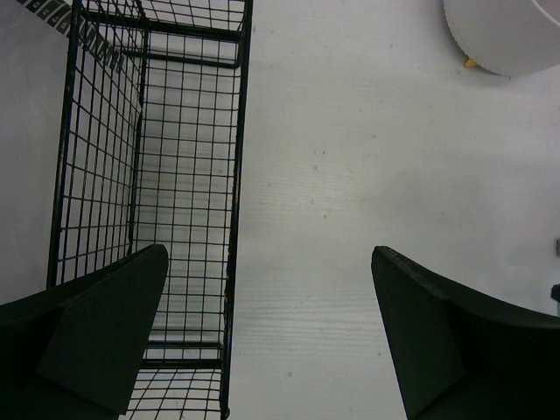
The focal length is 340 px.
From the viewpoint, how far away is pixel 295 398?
11.89 inches

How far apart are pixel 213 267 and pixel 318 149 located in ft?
0.458

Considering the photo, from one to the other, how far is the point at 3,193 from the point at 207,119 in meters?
0.171

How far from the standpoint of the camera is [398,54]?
1.072ft

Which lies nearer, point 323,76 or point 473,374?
point 473,374

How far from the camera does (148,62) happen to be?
285mm

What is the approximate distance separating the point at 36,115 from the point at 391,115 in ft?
1.007

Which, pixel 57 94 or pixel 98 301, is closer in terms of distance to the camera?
pixel 98 301

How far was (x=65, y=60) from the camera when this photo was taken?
0.904 ft

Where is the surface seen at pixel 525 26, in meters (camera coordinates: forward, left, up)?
(0.261, -0.187, 0.145)

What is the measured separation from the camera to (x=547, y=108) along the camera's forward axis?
0.353 metres

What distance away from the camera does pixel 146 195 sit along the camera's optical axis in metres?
0.285

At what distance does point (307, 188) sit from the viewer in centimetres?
30.9

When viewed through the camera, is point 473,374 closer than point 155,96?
Yes

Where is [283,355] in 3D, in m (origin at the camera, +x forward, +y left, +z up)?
(0.301, -0.001, -0.125)

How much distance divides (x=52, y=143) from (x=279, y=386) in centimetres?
28.0

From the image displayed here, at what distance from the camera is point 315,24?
31.4cm
